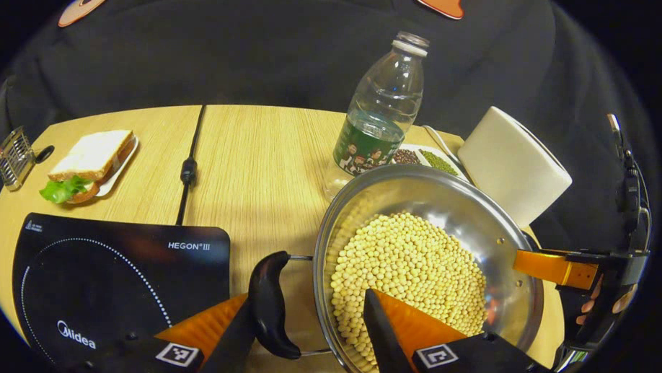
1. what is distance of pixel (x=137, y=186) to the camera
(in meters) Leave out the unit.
0.211
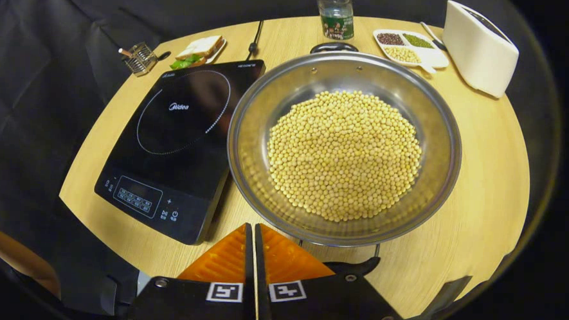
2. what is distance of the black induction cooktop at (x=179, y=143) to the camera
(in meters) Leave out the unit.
0.266
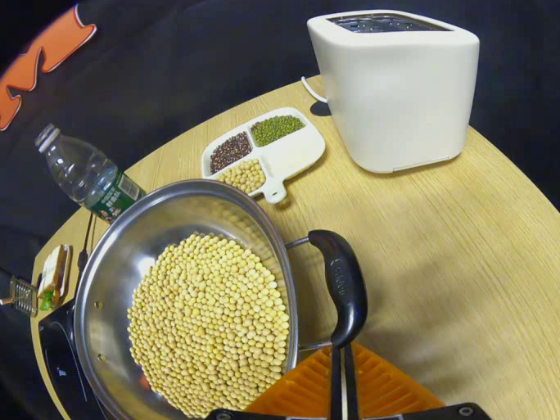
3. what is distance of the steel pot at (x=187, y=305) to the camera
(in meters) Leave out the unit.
0.240
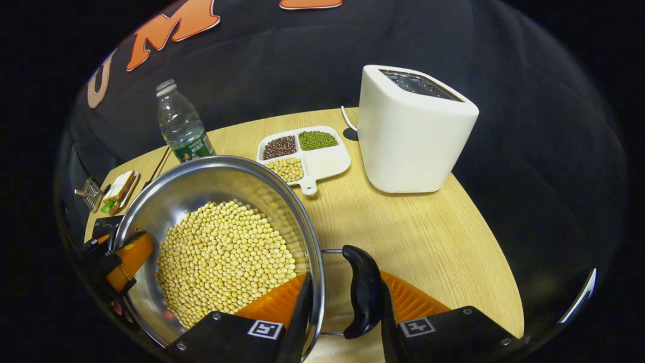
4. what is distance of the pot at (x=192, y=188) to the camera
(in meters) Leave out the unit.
0.218
